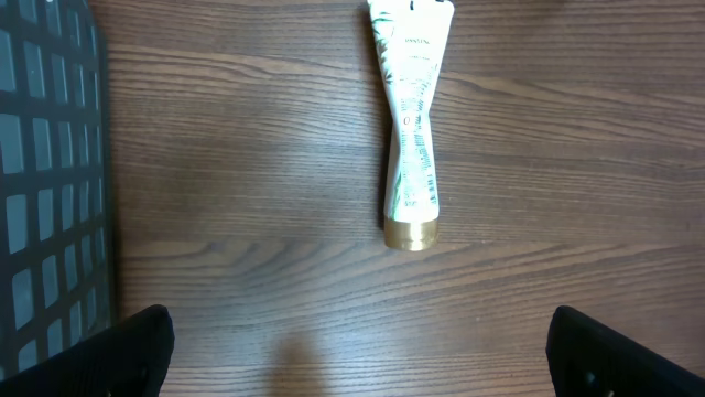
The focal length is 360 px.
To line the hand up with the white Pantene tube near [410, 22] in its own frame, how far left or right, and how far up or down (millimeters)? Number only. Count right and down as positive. 45, -74
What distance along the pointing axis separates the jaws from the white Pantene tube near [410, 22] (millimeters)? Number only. 245
